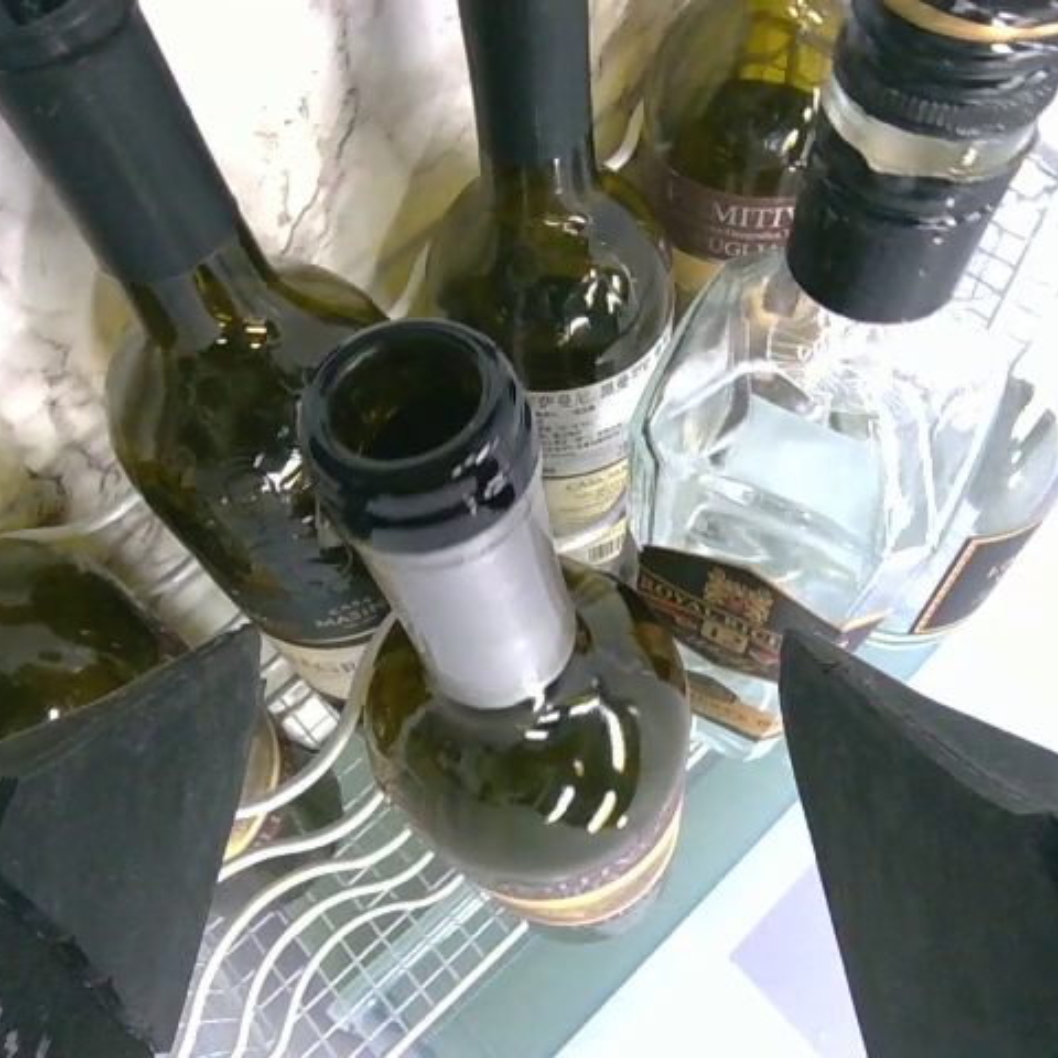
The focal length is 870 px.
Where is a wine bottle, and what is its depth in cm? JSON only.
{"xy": [521, 688], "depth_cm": 15.0}
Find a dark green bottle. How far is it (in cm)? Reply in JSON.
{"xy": [545, 258], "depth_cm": 22.6}
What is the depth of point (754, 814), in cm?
45.3
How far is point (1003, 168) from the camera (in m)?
0.11
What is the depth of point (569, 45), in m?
0.18
